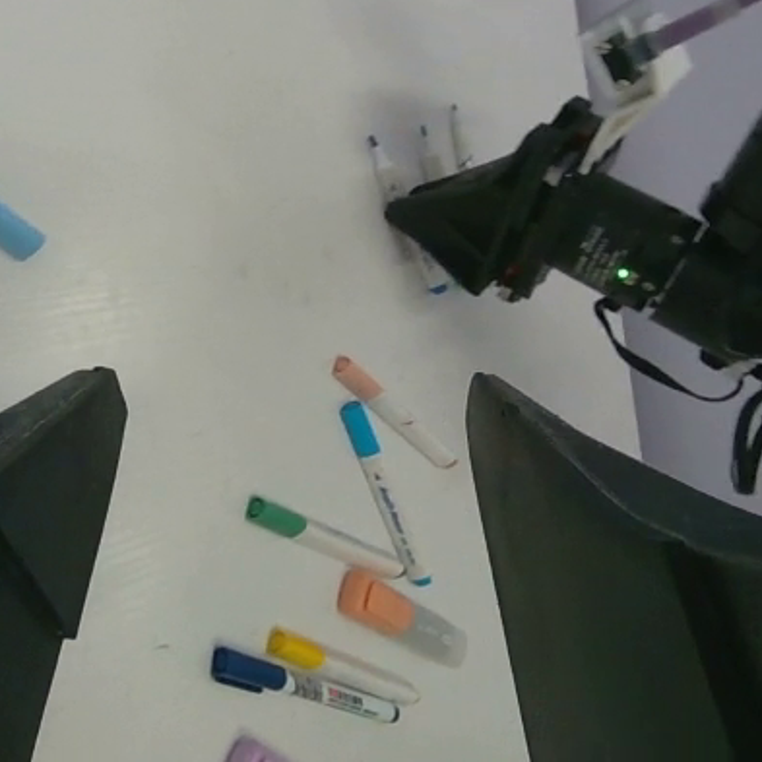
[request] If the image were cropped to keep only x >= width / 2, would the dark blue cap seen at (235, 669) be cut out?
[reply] yes
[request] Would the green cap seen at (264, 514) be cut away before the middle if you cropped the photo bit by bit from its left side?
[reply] yes
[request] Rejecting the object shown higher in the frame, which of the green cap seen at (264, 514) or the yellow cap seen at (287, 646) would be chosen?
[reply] the yellow cap
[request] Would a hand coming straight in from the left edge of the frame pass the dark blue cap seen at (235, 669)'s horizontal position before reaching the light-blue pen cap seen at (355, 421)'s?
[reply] yes
